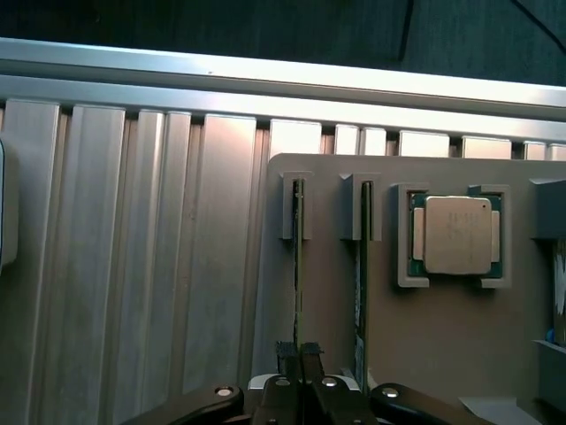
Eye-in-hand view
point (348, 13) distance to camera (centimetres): 108
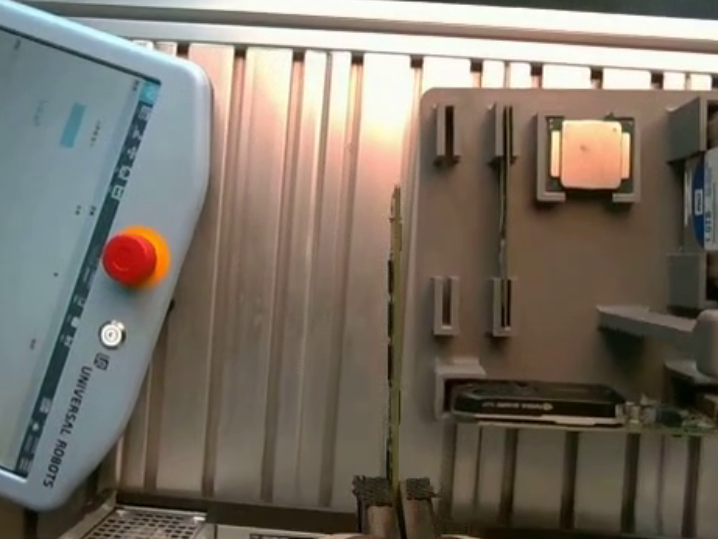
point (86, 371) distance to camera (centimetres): 38
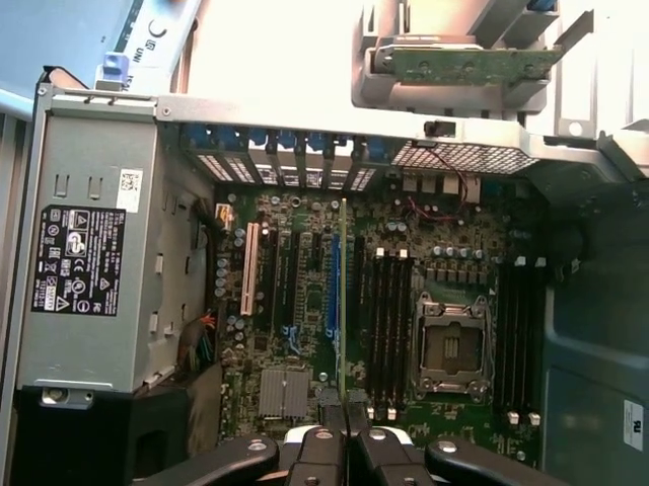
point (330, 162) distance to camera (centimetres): 29
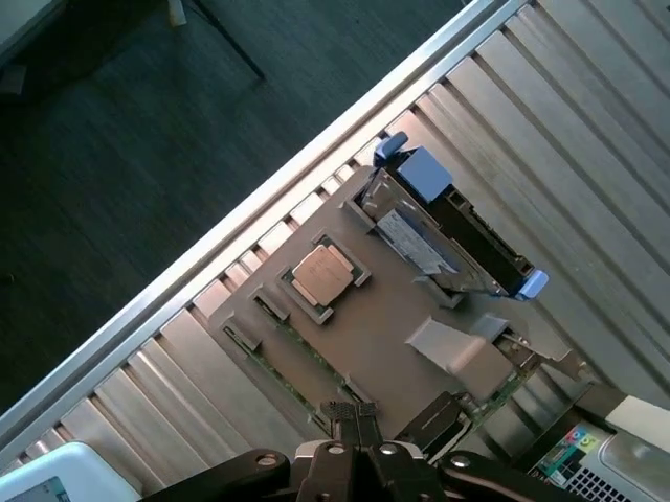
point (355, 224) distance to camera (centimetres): 37
